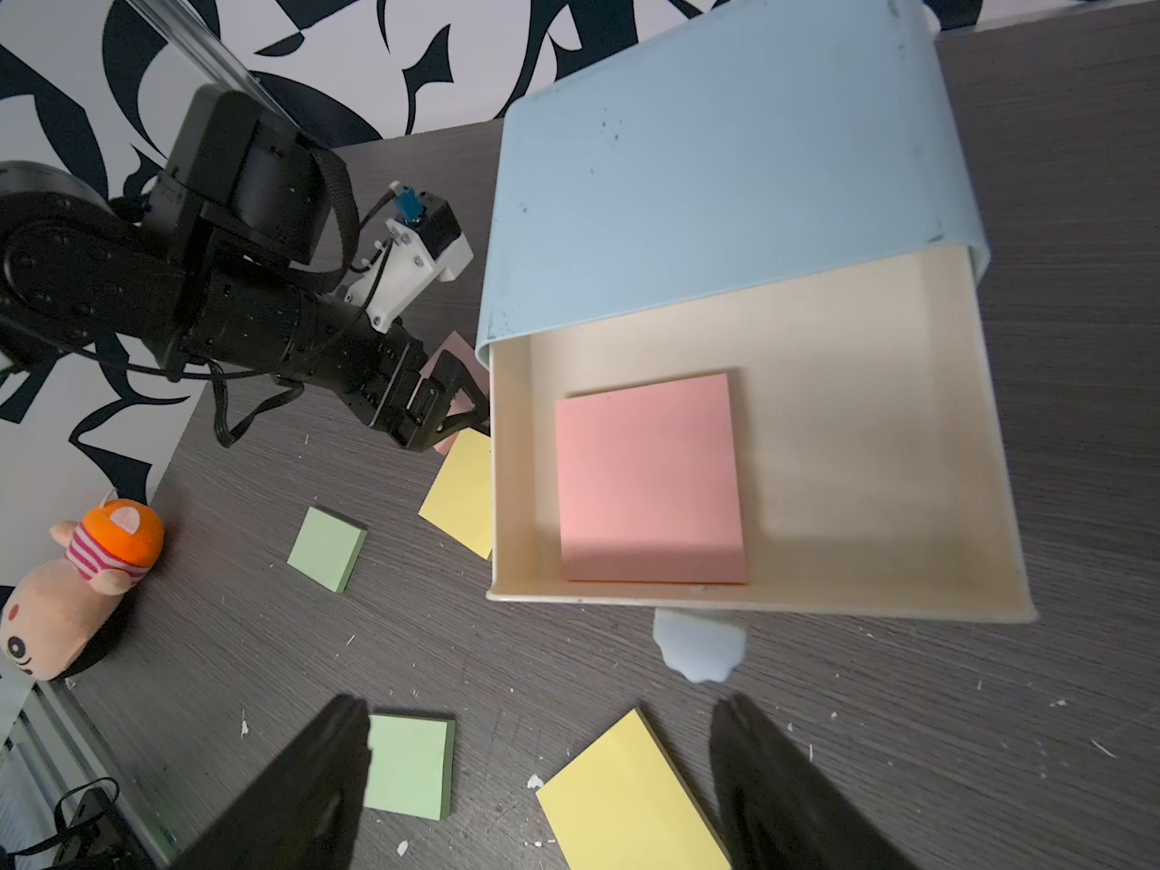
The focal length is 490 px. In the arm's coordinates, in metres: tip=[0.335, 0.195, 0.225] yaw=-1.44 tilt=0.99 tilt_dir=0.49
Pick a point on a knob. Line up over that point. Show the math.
Knob: at (699, 652)
Where the gripper would land: (731, 696)
Gap right in the picture ≈ 0.013 m (measured parallel to the ground, though from here the point appears left of the landing spot)
Gap up in the picture ≈ 0.015 m
Picture right, in the arm's axes = (cos(yaw), sin(yaw)) = (cos(-1.44), sin(-1.44)) = (0.130, -0.991)
Picture up, in the arm's axes = (-sin(yaw), cos(yaw)) = (0.991, 0.130)
Move = gap right * picture right + gap up * picture up = 0.013 * (0.130, -0.991) + 0.015 * (0.991, 0.130) = (0.017, -0.011) m
Target = tip + move = (0.335, 0.195) + (0.017, -0.011) = (0.352, 0.184) m
Length of the move = sqrt(0.017^2 + (-0.011)^2) = 0.02025 m
Lined up already (within 0.02 m)? 0.02025 >= 0.02, so no
